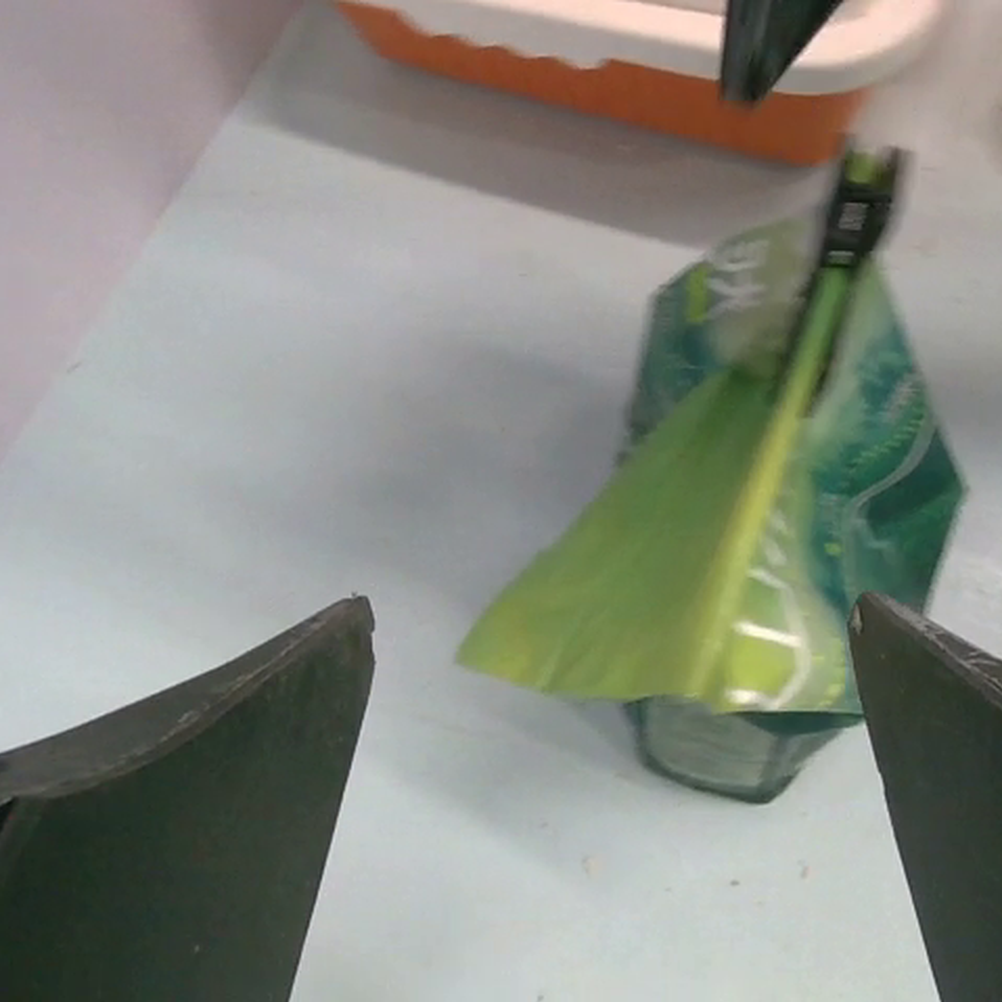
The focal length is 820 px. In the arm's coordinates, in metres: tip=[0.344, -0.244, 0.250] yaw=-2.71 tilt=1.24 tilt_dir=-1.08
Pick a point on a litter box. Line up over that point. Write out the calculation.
Litter box: pixel (632, 61)
Where the gripper would land: (648, 651)
Gap right in the picture ~ -0.016 m
Gap up in the picture ~ 0.302 m
Picture right, in the arm's axes = (cos(yaw), sin(yaw)) = (cos(-2.71), sin(-2.71)) = (-0.908, -0.418)
Picture up, in the arm's axes = (-sin(yaw), cos(yaw)) = (0.418, -0.908)
Move = gap right * picture right + gap up * picture up = -0.016 * (-0.908, -0.418) + 0.302 * (0.418, -0.908) = (0.141, -0.268) m
Goal = tip + move = (0.344, -0.244) + (0.141, -0.268) = (0.485, -0.512) m
Distance to move = sqrt(0.141**2 + (-0.268)**2) = 0.303 m
Already lined up (within 0.02 m)? 0.303 >= 0.02, so no
